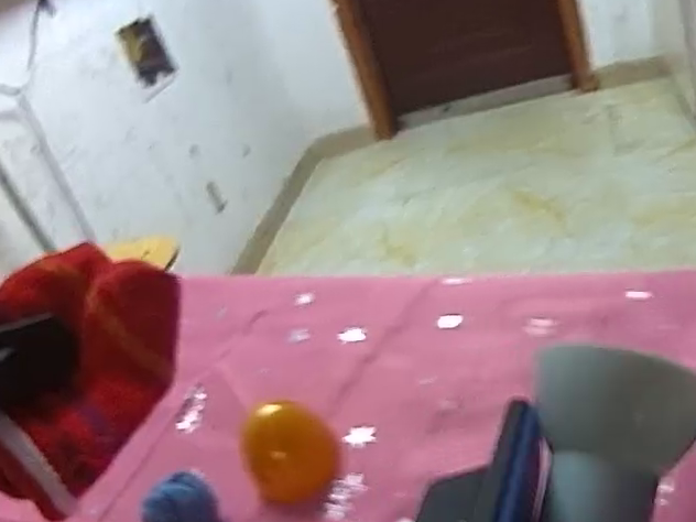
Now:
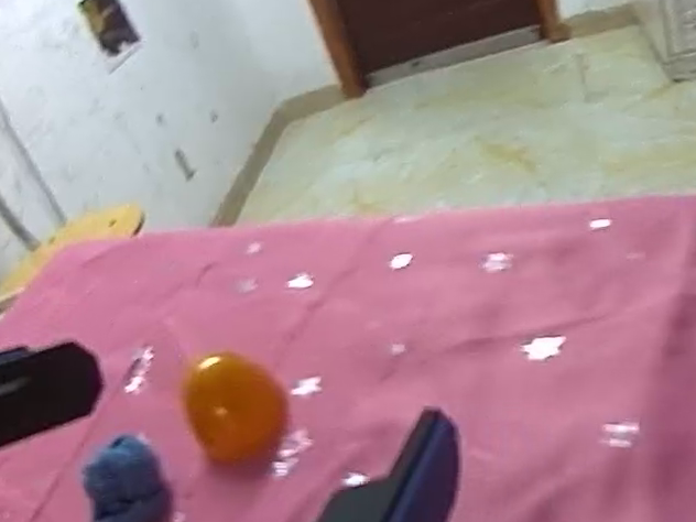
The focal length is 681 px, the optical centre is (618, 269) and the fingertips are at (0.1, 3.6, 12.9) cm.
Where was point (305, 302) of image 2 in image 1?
[357, 355]
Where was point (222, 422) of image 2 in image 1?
[280, 465]
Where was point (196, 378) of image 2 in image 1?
[255, 423]
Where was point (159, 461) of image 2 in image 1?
[215, 498]
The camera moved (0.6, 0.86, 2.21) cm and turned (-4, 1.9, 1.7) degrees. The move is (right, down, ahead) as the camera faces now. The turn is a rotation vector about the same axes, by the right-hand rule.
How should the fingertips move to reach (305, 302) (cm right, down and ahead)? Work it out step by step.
Same point in image 1: (357, 355)
Lens distortion: too large to triangulate
Estimated depth ≈ 27.6 cm
Right of the camera ≈ -13.7 cm
Down from the camera ≈ 1.4 cm
Offset = (right, down, depth) − fingertips = (-13.7, 1.4, 27.6) − (0.1, 3.6, 12.9) = (-13.8, -2.2, 14.7) cm
Between the fingers? no
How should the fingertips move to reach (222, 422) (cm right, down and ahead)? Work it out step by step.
Same point in image 1: (280, 465)
Lens distortion: too large to triangulate
Estimated depth ≈ 20.9 cm
Right of the camera ≈ -14.1 cm
Down from the camera ≈ 5.5 cm
Offset = (right, down, depth) − fingertips = (-14.1, 5.5, 20.9) − (0.1, 3.6, 12.9) = (-14.2, 1.9, 8.0) cm
Between the fingers? no
